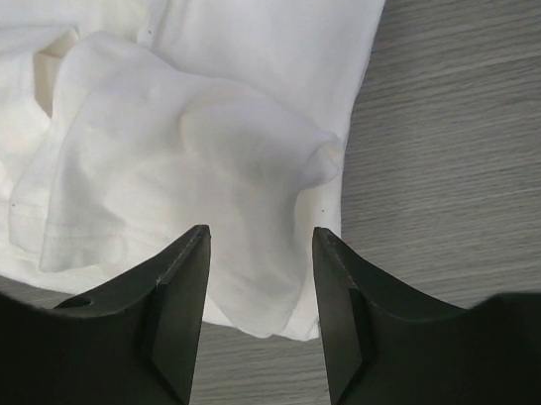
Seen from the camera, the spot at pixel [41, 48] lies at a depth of 170 millimeters.
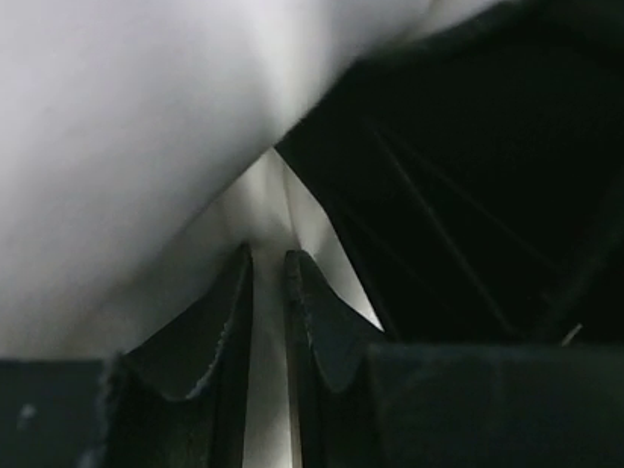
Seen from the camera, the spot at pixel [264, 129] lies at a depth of 116 millimeters.
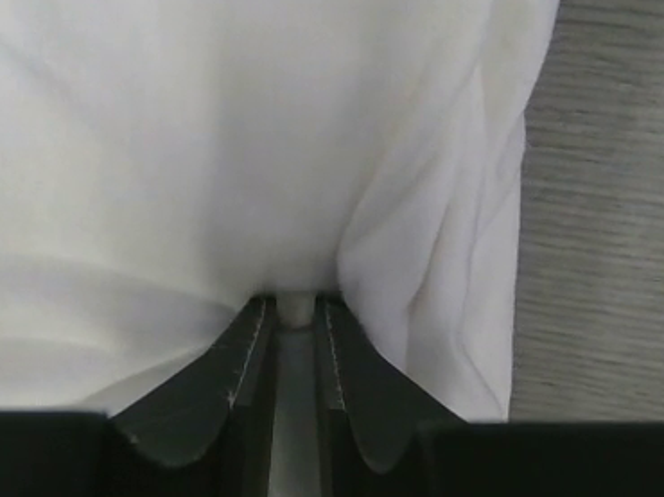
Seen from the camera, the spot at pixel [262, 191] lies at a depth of 131 millimeters.
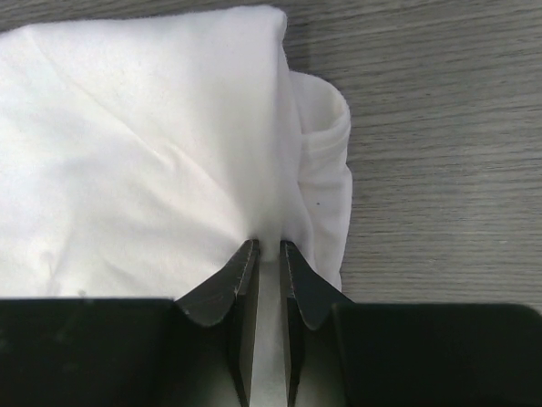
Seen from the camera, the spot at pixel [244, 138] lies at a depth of 129 millimeters.
